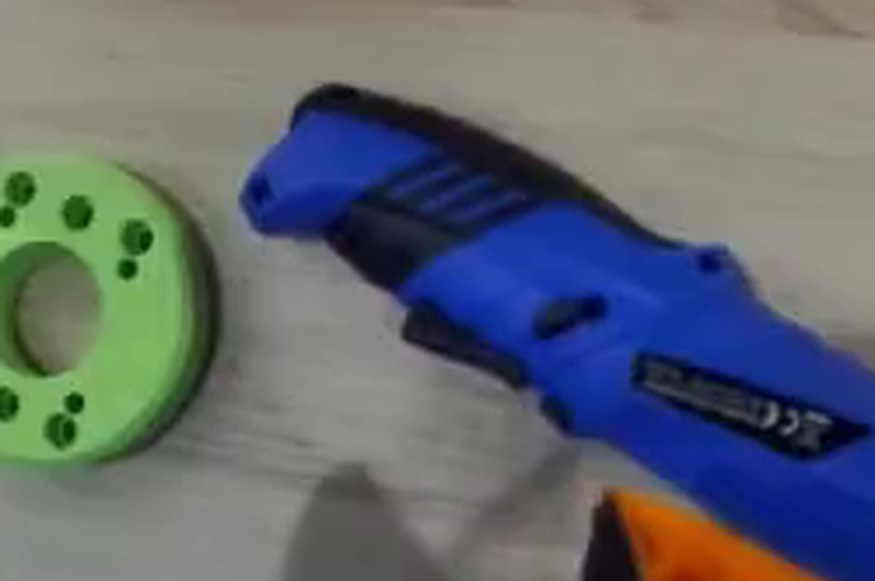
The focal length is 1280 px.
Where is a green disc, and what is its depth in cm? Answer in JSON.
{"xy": [47, 208], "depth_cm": 35.7}
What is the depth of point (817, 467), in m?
0.278
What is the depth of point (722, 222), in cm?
32.5
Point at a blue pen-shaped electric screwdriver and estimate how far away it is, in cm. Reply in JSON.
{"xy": [607, 316], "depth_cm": 29.2}
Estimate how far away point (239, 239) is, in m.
0.362
